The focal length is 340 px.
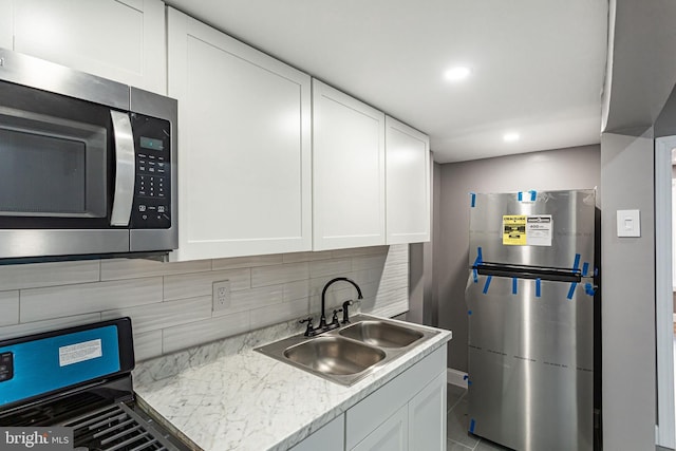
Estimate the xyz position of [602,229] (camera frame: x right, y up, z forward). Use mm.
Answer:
(1525, -24, 1936)

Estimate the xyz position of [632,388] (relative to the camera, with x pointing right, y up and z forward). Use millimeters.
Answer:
(1622, -897, 1852)

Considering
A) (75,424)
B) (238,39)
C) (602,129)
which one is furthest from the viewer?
(602,129)

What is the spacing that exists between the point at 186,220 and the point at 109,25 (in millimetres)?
564

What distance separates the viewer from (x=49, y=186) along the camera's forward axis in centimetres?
77

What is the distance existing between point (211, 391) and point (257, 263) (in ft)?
1.99

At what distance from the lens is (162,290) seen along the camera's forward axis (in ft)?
4.26

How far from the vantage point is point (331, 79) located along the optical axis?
157cm

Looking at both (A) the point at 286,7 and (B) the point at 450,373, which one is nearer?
(A) the point at 286,7

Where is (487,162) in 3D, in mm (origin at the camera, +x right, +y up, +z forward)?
(1416, 601, 3182)

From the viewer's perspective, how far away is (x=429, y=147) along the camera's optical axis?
265cm

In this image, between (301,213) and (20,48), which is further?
(301,213)

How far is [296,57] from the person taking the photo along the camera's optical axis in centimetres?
138

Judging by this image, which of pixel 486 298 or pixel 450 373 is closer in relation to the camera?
pixel 486 298

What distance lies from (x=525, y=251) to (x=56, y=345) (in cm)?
246

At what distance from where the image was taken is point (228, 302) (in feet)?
4.97

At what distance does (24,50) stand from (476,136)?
2.46m

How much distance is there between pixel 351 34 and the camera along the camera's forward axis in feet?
3.97

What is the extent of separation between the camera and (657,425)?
7.31ft

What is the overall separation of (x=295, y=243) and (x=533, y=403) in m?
2.03

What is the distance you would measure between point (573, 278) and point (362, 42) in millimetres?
1921

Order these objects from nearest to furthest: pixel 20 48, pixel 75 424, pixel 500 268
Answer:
pixel 20 48 → pixel 75 424 → pixel 500 268

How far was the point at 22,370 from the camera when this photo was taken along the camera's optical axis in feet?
3.11
